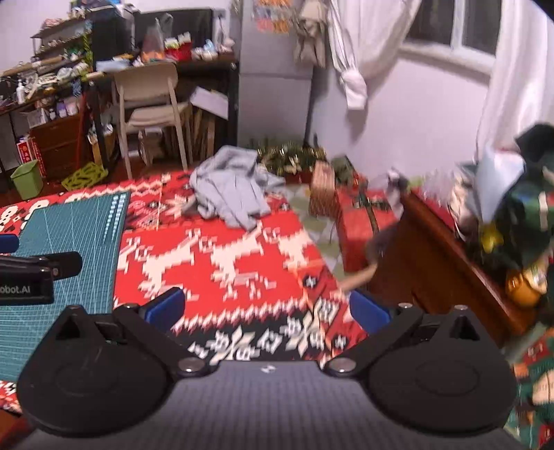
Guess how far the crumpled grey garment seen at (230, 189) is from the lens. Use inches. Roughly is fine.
Roughly 19 in.

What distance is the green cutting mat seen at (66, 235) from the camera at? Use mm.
It's 406 mm away.

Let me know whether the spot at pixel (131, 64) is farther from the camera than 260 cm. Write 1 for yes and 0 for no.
0

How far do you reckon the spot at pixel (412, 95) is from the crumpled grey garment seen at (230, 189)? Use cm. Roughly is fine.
95 cm or so.

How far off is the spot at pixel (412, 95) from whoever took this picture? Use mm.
Estimated at 888 mm.

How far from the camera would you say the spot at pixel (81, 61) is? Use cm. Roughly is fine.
118 cm.

